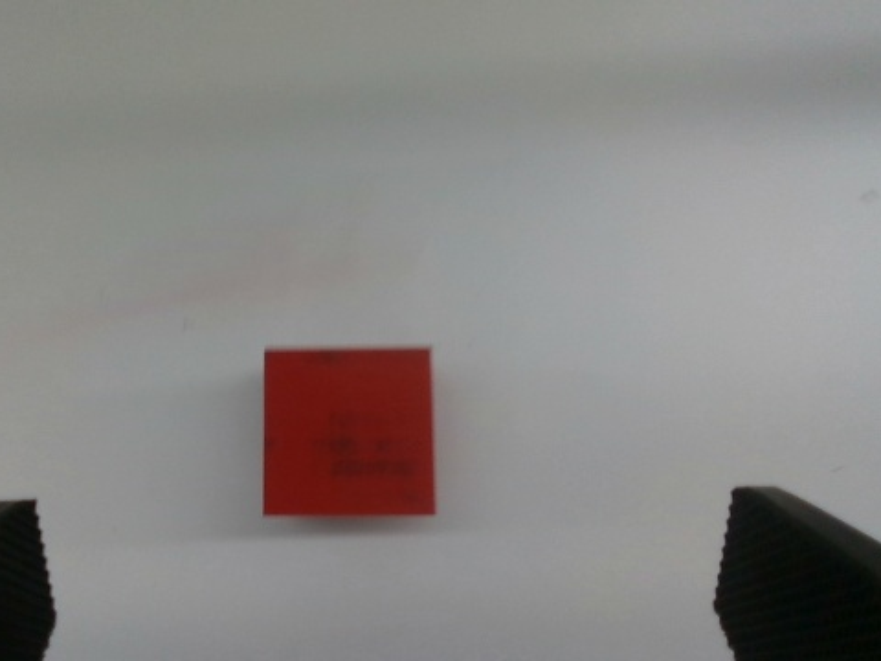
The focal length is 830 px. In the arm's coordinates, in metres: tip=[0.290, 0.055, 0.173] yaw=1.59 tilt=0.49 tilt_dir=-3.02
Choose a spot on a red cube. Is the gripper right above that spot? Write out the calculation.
Red cube: pixel (349, 432)
Spot straight below the gripper: (405, 489)
Offset right in the picture: about -0.017 m
Offset up in the picture: about 0.017 m
Picture right, in the arm's axes = (cos(yaw), sin(yaw)) = (cos(1.59), sin(1.59)) = (-0.019, 1.000)
Picture up, in the arm's axes = (-sin(yaw), cos(yaw)) = (-1.000, -0.019)
Move = offset right * picture right + offset up * picture up = -0.017 * (-0.019, 1.000) + 0.017 * (-1.000, -0.019) = (-0.017, -0.017) m
Goal = tip + move = (0.290, 0.055) + (-0.017, -0.017) = (0.273, 0.038) m
Length of the move = sqrt((-0.017)^2 + (-0.017)^2) = 0.024 m
Lined up (within 0.02 m)? 0.024 >= 0.02, so no
